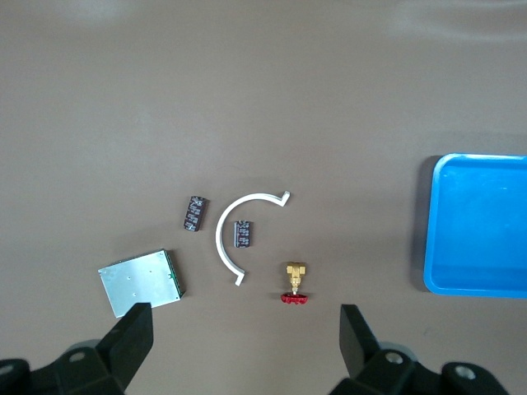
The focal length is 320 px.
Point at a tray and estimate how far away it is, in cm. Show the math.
Location: (476, 239)
Edge pixels: (474, 295), (480, 155)
Size in the image = √((480 − 474)² + (295 − 155)²) = 140 px
Actual size ≈ 26.0 cm
Distance from the camera = focal length × actual size / size in the image = 320 × 26.0 / 140 = 59.4 cm
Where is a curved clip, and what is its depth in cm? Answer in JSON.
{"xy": [257, 197], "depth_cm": 58.6}
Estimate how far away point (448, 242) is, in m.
0.61
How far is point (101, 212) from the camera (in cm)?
61.2
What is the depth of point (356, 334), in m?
0.12
